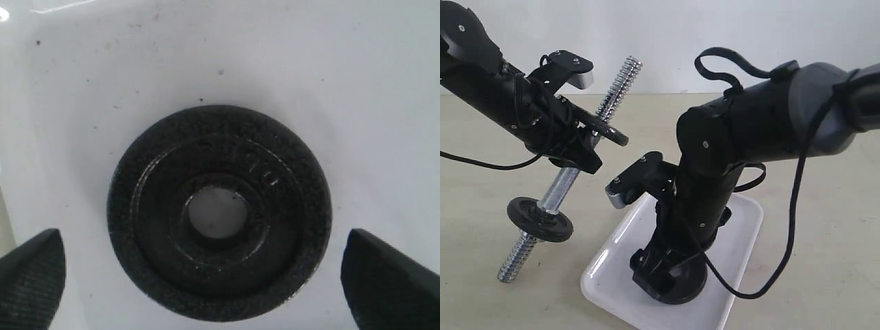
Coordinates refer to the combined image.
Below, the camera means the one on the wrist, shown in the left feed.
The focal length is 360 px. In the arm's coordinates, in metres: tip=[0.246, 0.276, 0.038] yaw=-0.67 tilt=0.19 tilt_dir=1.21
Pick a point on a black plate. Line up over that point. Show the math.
Black plate: pixel (218, 213)
Spot straight below the gripper: (209, 217)
Offset right in the image ≈ 0.005 m
Offset up in the image ≈ 0.002 m
Image right, in the arm's axes = (cos(yaw), sin(yaw)) = (cos(-0.67), sin(-0.67)) = (0.784, -0.621)
Image up, in the arm's axes = (-sin(yaw), cos(yaw)) = (0.621, 0.784)
Move = offset right × image right + offset up × image up = 0.005 × (0.784, -0.621) + 0.002 × (0.621, 0.784) = (0.005, -0.002) m
New position = tip + move = (0.246, 0.276) + (0.005, -0.002) = (0.251, 0.274) m
Length of the move = √(0.005² + (-0.002)²) = 0.005 m
Lined up to begin with (within 0.02 m)? 0.005 < 0.02, so yes
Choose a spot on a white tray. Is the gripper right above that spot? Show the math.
White tray: pixel (302, 58)
Spot straight below the gripper: (209, 217)
Offset right in the image ≈ 0.036 m
Offset up in the image ≈ 0.068 m
Image right, in the arm's axes = (cos(yaw), sin(yaw)) = (cos(-0.67), sin(-0.67)) = (0.784, -0.621)
Image up, in the arm's axes = (-sin(yaw), cos(yaw)) = (0.621, 0.784)
Move = offset right × image right + offset up × image up = 0.036 × (0.784, -0.621) + 0.068 × (0.621, 0.784) = (0.070, 0.031) m
New position = tip + move = (0.246, 0.276) + (0.070, 0.031) = (0.316, 0.307) m
Length of the move = √(0.070² + 0.031²) = 0.077 m
Lined up (within 0.02 m)? 0.077 ≥ 0.02, so no
